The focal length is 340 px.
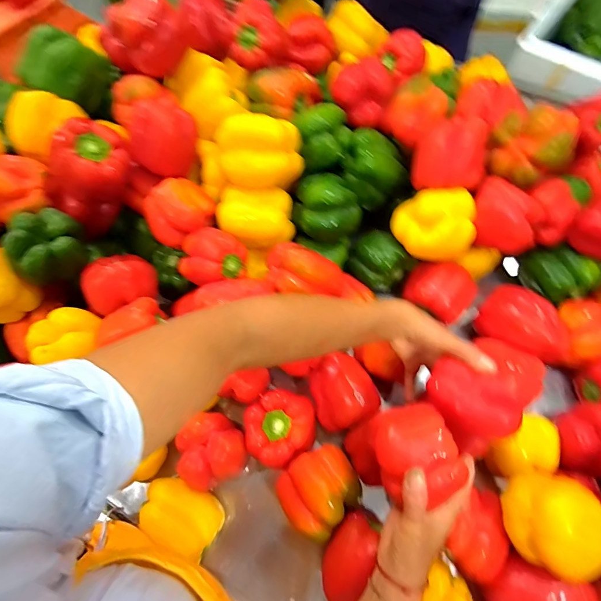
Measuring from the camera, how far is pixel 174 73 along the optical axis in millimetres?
524

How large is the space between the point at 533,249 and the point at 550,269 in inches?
1.53

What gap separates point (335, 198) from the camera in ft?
1.55

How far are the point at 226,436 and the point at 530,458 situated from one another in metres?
0.38

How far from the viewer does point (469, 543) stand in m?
0.37

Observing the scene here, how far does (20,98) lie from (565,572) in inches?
32.77

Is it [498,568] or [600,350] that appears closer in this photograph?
[498,568]

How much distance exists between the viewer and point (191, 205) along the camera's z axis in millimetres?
464

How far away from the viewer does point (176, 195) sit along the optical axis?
45.5cm

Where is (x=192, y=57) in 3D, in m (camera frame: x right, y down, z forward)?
(-0.169, -0.378, 0.526)

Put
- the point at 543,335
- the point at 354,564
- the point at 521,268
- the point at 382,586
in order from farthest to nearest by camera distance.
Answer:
the point at 521,268
the point at 543,335
the point at 354,564
the point at 382,586

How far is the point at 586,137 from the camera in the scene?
1.756 ft

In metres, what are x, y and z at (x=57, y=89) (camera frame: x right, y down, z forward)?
(-0.345, -0.299, 0.478)

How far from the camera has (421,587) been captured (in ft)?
1.01

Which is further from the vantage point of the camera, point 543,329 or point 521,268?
point 521,268

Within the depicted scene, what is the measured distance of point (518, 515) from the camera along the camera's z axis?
348 mm

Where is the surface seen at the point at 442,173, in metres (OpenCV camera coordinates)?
(0.188, -0.168, 0.452)

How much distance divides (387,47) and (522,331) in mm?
514

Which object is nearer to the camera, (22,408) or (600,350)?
(22,408)

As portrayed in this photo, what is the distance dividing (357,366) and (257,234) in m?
0.23

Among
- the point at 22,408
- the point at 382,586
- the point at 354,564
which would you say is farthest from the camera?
the point at 354,564

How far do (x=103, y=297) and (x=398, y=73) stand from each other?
1.919 ft

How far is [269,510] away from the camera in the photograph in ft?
1.52
